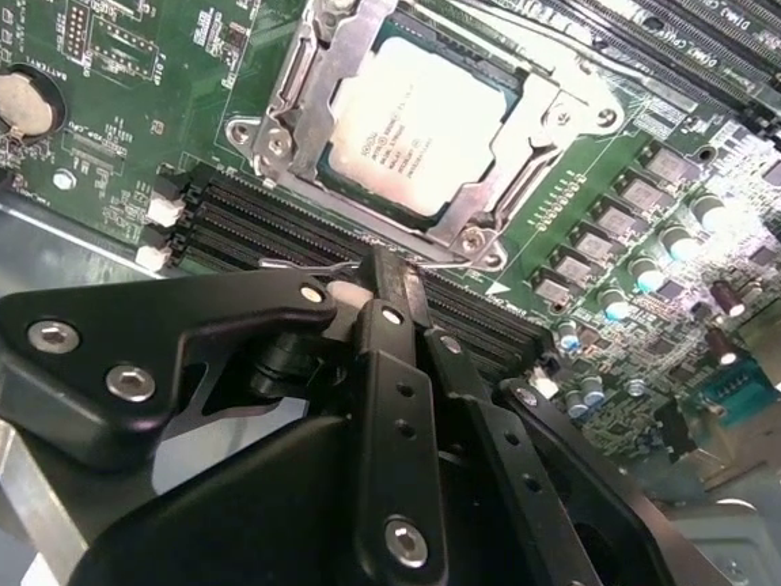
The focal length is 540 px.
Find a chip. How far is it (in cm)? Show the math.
Position in the image: (398, 146)
Endpoints: (338, 92), (489, 165)
Span in pixels = √((489 − 338)² + (165 − 92)²) = 168 px
Actual span ≈ 4.9 cm
Distance from the camera = focal length × actual span / span in pixels = 540 × 4.9 / 168 = 15.8 cm
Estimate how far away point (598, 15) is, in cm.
13.7
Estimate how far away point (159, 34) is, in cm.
15.7
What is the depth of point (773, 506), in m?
0.181
